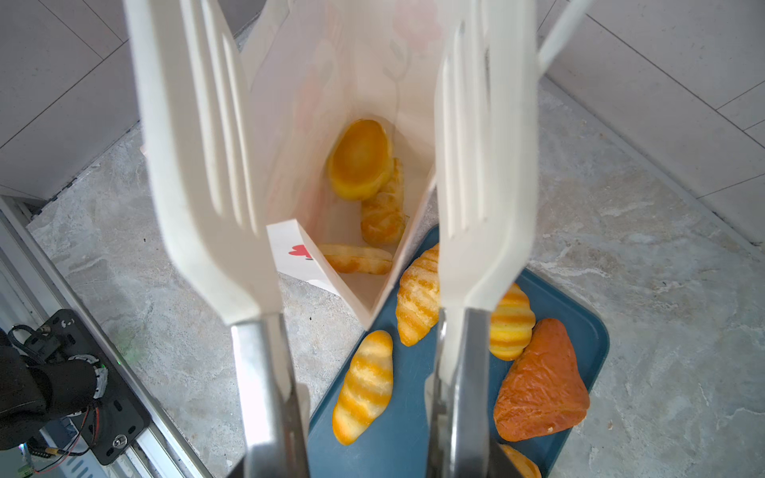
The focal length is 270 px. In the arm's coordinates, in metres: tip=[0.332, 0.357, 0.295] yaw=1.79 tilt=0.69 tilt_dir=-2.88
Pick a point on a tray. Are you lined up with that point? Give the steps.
Tray: at (414, 434)
Where the gripper would land if it went straight down: (372, 348)
Gap right in the picture ≈ 0.052 m
Gap up in the picture ≈ -0.101 m
Picture right, in the arm's axes = (cos(yaw), sin(yaw)) = (cos(1.79), sin(1.79)) = (-0.217, 0.976)
Picture up, in the arm's axes = (-sin(yaw), cos(yaw)) = (-0.976, -0.217)
Move = gap right × picture right + gap up × picture up = 0.052 × (-0.217, 0.976) + (-0.101) × (-0.976, -0.217) = (0.087, 0.073) m
New position = tip + move = (0.332, 0.357) + (0.087, 0.073) = (0.419, 0.430) m
Length of the move = √(0.087² + 0.073²) = 0.114 m
Lined up (within 0.02 m)? 0.114 ≥ 0.02, so no
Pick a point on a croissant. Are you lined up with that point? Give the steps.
Croissant: at (364, 384)
Where the gripper would land if it went straight down: (372, 348)
Gap right in the picture ≈ -0.010 m
Gap up in the picture ≈ -0.039 m
Picture right, in the arm's axes = (cos(yaw), sin(yaw)) = (cos(1.79), sin(1.79)) = (-0.217, 0.976)
Picture up, in the arm's axes = (-sin(yaw), cos(yaw)) = (-0.976, -0.217)
Move = gap right × picture right + gap up × picture up = -0.010 × (-0.217, 0.976) + (-0.039) × (-0.976, -0.217) = (0.040, -0.001) m
New position = tip + move = (0.332, 0.357) + (0.040, -0.001) = (0.372, 0.356) m
Length of the move = √(0.040² + (-0.001)²) = 0.040 m
Lined up (within 0.02 m)? 0.040 ≥ 0.02, so no
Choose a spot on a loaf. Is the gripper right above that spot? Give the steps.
Loaf: at (538, 384)
Where the gripper would land if it went straight down: (372, 348)
Gap right in the picture ≈ 0.190 m
Gap up in the picture ≈ -0.036 m
Picture right, in the arm's axes = (cos(yaw), sin(yaw)) = (cos(1.79), sin(1.79)) = (-0.217, 0.976)
Picture up, in the arm's axes = (-sin(yaw), cos(yaw)) = (-0.976, -0.217)
Move = gap right × picture right + gap up × picture up = 0.190 × (-0.217, 0.976) + (-0.036) × (-0.976, -0.217) = (-0.006, 0.193) m
New position = tip + move = (0.332, 0.357) + (-0.006, 0.193) = (0.326, 0.550) m
Length of the move = √((-0.006)² + 0.193²) = 0.193 m
Lined up (within 0.02 m)? 0.193 ≥ 0.02, so no
